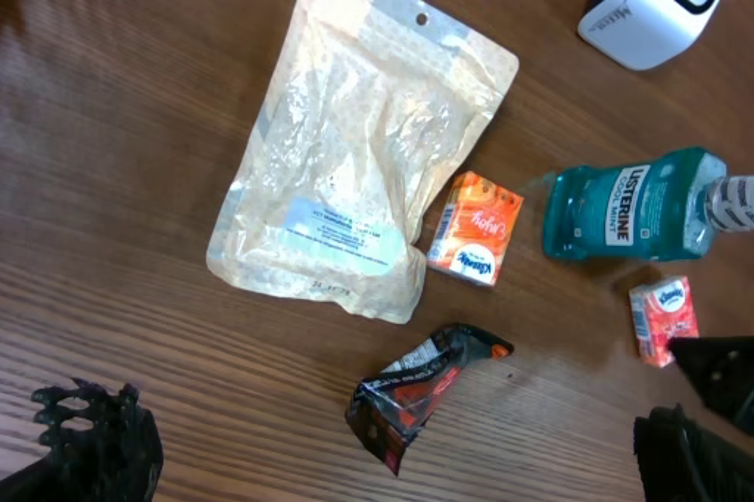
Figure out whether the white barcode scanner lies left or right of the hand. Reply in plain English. The side of the gripper that the white barcode scanner is on is the right.
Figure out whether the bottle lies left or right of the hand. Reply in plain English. The side of the gripper that the bottle is on is the right.
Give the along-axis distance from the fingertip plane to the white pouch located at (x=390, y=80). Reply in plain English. Along where the gripper points, the separation between its tips and the white pouch is 270 millimeters.
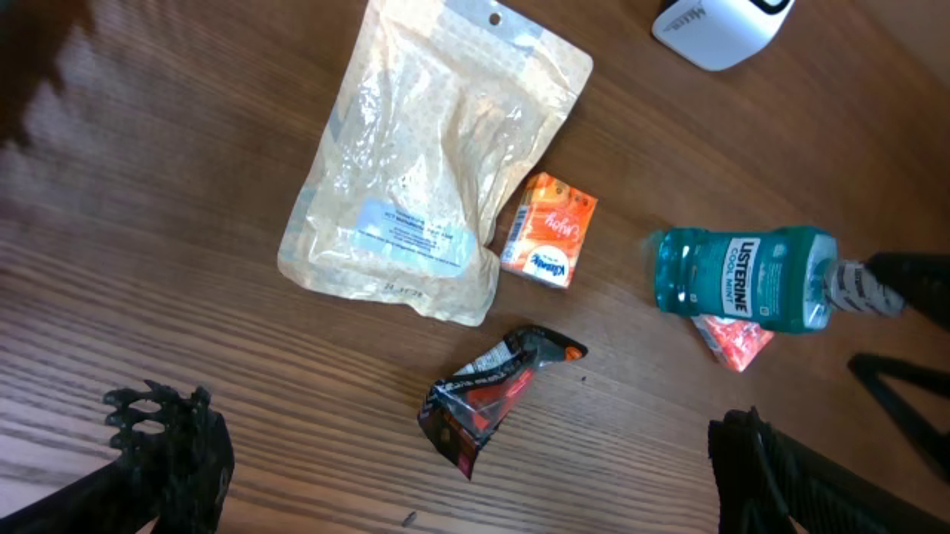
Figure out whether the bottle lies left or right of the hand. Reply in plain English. The side of the gripper that the bottle is on is the right.
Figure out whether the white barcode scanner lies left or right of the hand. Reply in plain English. The side of the gripper that the white barcode scanner is on is the right.
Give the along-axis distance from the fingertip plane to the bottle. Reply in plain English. Along where the gripper points, the separation between its tips and the bottle is 225 millimeters.
